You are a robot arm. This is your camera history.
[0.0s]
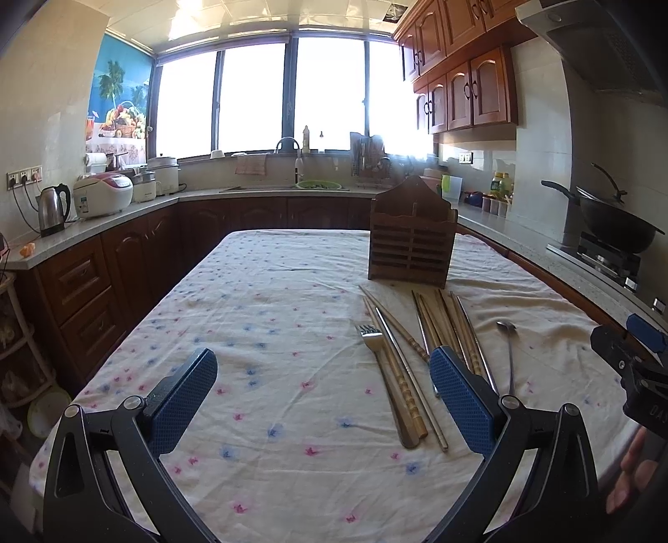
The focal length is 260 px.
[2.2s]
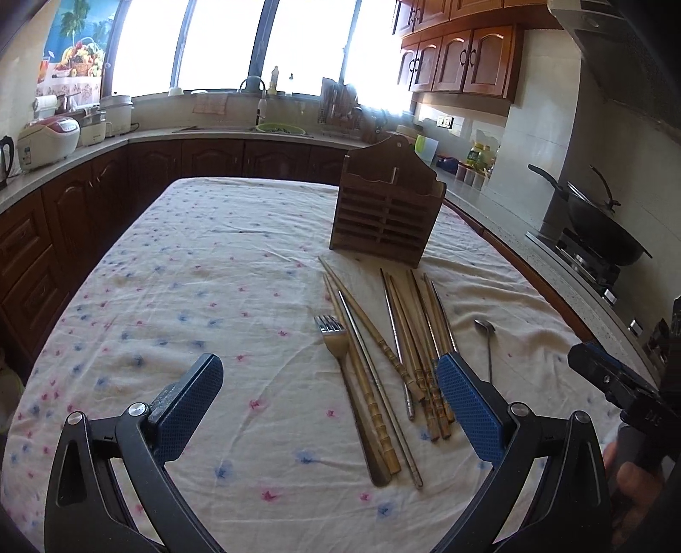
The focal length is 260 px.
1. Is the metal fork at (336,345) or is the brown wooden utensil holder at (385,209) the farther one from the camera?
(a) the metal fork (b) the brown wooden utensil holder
b
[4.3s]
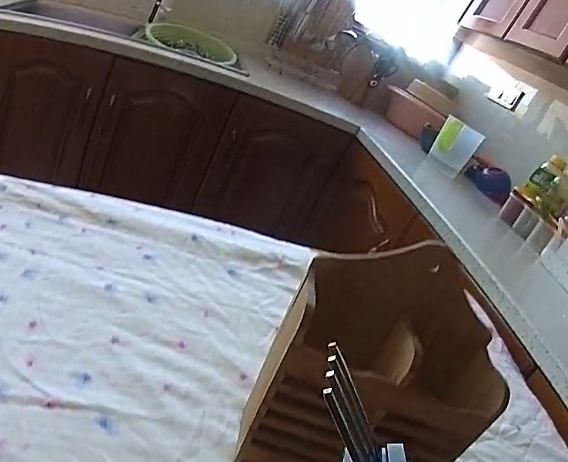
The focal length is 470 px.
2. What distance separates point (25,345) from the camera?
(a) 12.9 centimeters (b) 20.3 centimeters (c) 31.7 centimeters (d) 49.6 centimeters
c
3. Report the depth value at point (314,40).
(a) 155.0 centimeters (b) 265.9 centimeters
a
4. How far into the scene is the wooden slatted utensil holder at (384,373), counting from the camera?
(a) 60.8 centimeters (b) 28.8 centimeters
b
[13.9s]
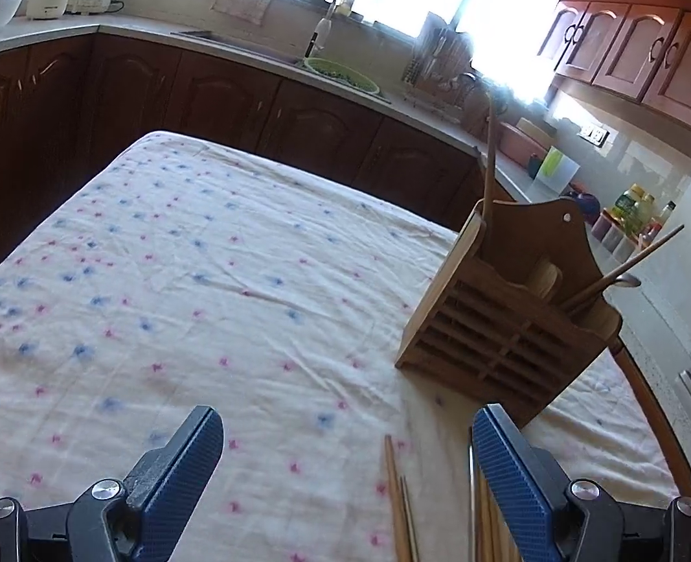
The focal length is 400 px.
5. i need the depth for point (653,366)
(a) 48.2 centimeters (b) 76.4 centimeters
a
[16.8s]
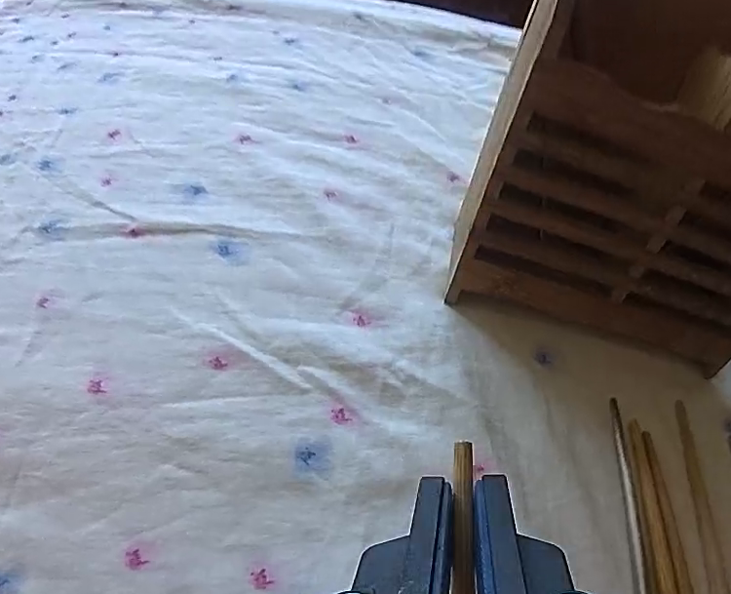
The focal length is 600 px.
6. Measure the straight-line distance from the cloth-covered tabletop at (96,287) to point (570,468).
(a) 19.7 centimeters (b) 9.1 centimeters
a
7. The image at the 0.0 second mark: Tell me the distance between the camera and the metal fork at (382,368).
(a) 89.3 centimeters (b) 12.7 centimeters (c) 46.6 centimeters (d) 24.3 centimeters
d
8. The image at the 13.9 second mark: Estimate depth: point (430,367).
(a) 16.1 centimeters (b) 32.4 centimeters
b
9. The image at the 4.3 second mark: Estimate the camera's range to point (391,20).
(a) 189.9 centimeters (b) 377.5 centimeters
a
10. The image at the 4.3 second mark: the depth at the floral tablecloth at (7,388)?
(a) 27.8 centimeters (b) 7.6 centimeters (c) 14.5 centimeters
a
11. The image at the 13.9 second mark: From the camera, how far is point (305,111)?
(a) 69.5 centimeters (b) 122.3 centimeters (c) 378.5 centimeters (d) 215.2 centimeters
b
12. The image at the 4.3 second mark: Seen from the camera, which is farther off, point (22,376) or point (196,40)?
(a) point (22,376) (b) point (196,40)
b
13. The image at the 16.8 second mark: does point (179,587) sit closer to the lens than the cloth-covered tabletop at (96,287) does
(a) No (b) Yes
b
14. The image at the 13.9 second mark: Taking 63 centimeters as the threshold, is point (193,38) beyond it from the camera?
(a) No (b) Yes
b
